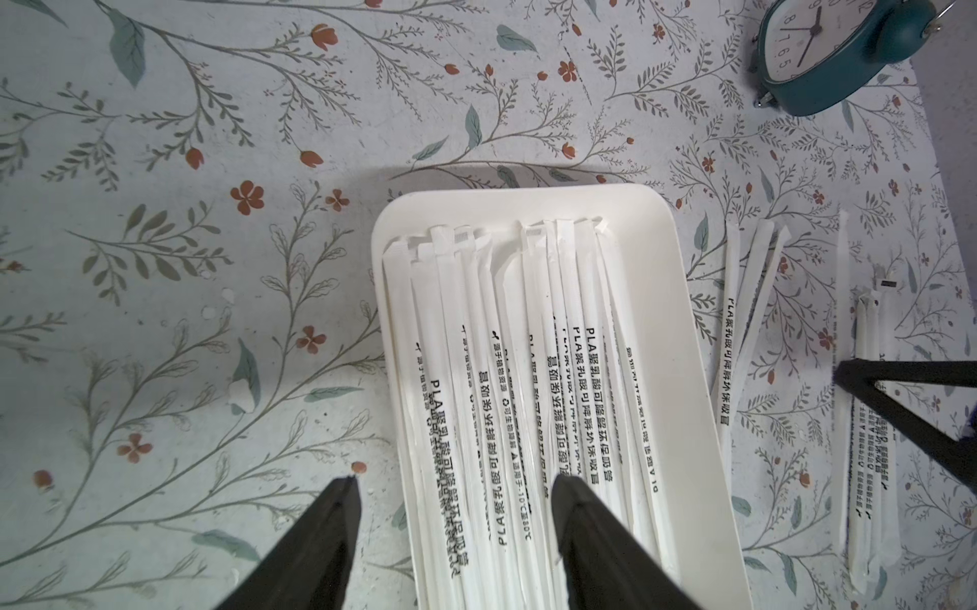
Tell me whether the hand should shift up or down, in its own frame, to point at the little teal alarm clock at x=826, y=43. Up.
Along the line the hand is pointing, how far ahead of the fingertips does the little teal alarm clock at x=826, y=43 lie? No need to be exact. Approximately 26 cm.
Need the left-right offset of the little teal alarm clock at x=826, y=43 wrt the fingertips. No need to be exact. Right: 28 cm.
